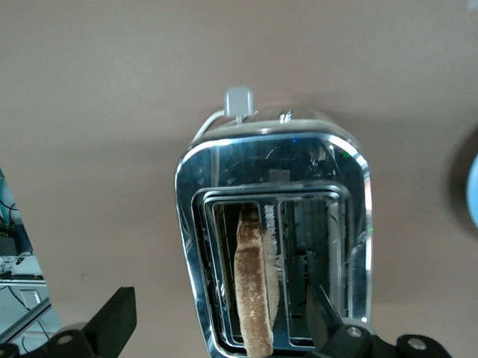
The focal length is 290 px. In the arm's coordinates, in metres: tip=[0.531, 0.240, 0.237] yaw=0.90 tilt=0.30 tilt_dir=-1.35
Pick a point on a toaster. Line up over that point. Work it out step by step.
Toaster: at (272, 182)
Where the gripper would land: (243, 237)
Gap right in the image ≈ 0.021 m
Gap up in the image ≈ 0.044 m
Image right, in the arm's axes = (cos(yaw), sin(yaw)) = (cos(0.90), sin(0.90)) = (0.622, 0.783)
Image up, in the arm's axes = (-sin(yaw), cos(yaw)) = (-0.783, 0.622)
Move = gap right × image right + gap up × image up = 0.021 × (0.622, 0.783) + 0.044 × (-0.783, 0.622) = (-0.021, 0.044) m
New position = tip + move = (0.531, 0.240) + (-0.021, 0.044) = (0.510, 0.284) m
Length of the move = √((-0.021)² + 0.044²) = 0.049 m
Lined up before moving (within 0.02 m)? 0.049 ≥ 0.02, so no
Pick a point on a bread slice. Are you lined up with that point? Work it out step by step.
Bread slice: at (256, 277)
Where the gripper would land: (243, 237)
Gap right in the image ≈ 0.014 m
Gap up in the image ≈ -0.016 m
Image right, in the arm's axes = (cos(yaw), sin(yaw)) = (cos(0.90), sin(0.90)) = (0.622, 0.783)
Image up, in the arm's axes = (-sin(yaw), cos(yaw)) = (-0.783, 0.622)
Move = gap right × image right + gap up × image up = 0.014 × (0.622, 0.783) + (-0.016) × (-0.783, 0.622) = (0.021, 0.001) m
New position = tip + move = (0.531, 0.240) + (0.021, 0.001) = (0.552, 0.241) m
Length of the move = √(0.021² + 0.001²) = 0.021 m
Lined up (within 0.02 m)? 0.021 ≥ 0.02, so no
